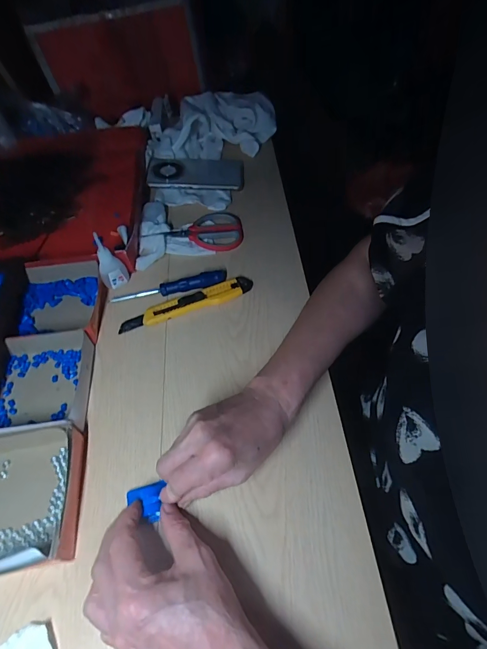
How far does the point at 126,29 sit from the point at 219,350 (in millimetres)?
700

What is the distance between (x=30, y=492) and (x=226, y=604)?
0.228m

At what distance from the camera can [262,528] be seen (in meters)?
0.332

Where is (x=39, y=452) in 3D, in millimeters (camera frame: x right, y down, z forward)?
(-218, 136, 383)

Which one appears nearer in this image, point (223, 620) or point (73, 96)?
point (223, 620)

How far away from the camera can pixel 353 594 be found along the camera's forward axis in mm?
300

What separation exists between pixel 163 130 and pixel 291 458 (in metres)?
0.620

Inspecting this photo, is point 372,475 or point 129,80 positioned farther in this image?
point 129,80

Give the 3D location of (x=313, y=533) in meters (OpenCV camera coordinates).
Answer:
(0.064, 0.192, 0.329)

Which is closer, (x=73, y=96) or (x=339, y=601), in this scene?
(x=339, y=601)

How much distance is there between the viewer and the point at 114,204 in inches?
23.66

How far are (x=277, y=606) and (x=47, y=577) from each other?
0.666 feet

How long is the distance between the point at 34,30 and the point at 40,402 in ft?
2.393

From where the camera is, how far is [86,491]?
362 millimetres

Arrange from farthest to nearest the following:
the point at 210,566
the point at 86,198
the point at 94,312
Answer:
the point at 86,198, the point at 94,312, the point at 210,566

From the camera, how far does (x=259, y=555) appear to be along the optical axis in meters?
0.320

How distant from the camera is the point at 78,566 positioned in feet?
1.056

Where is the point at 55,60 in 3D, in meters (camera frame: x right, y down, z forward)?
(-0.380, -0.536, 0.728)

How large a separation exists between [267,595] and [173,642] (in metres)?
0.091

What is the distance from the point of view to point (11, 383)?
42.7 centimetres

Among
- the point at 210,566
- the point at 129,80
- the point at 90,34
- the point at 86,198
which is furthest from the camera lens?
the point at 129,80

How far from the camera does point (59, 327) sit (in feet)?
1.541

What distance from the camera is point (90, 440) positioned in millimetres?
394
